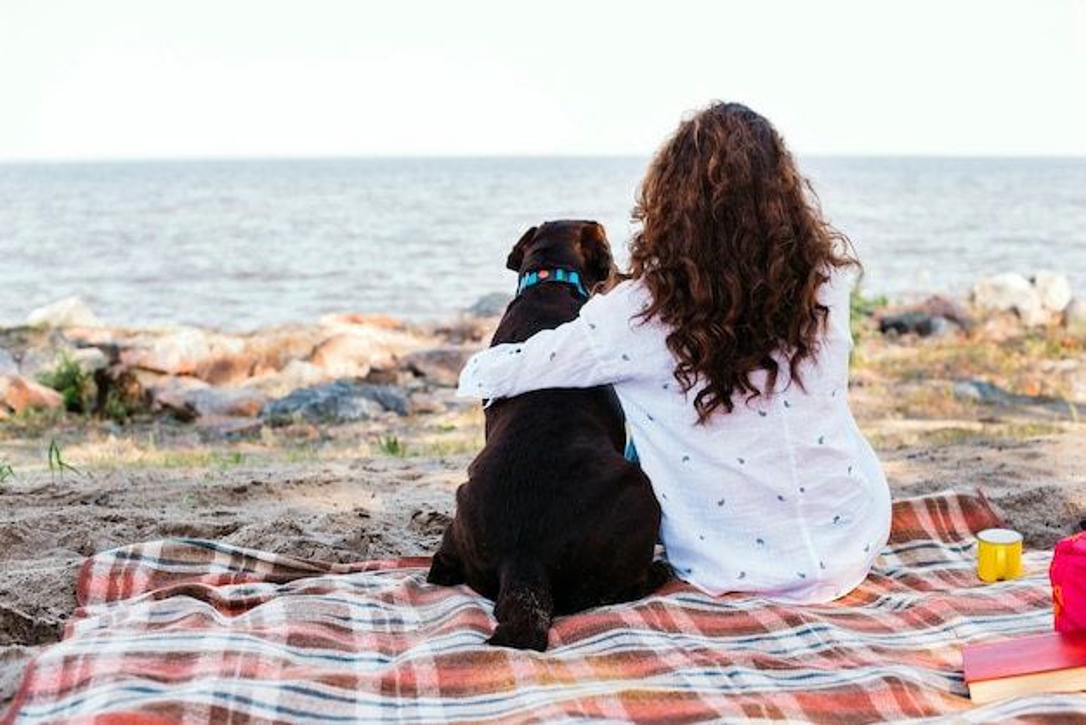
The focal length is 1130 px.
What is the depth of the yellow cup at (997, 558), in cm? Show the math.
Edge pixels: (999, 527), (999, 581)
True span ~ 20.0 cm
Span in the image = 581 - 527 = 54 px
Depth = focal length * true span / span in the image = 1130 * 20.0 / 54 = 418.5 cm
